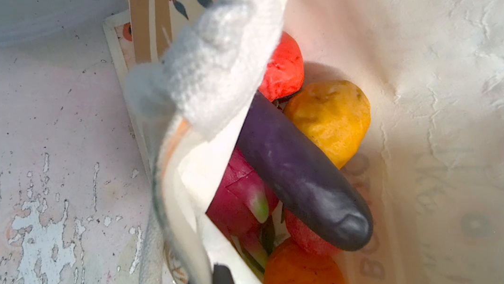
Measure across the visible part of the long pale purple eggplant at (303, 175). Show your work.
Physical span ≈ 4.1 cm
Opposite edges: (278, 197), (325, 156)
Span in pixels = √((325 − 278)² + (197 − 156)²) = 62 px
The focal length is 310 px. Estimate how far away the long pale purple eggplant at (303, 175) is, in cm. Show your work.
Distance = focal length × physical span / span in pixels = 310 × 4.1 / 62 = 20.5 cm
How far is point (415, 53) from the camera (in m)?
0.25
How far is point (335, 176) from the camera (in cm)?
20.9
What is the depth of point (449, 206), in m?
0.24
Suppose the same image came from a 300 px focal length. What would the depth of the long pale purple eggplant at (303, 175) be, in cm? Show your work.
Distance = focal length × physical span / span in pixels = 300 × 4.1 / 62 = 19.8 cm
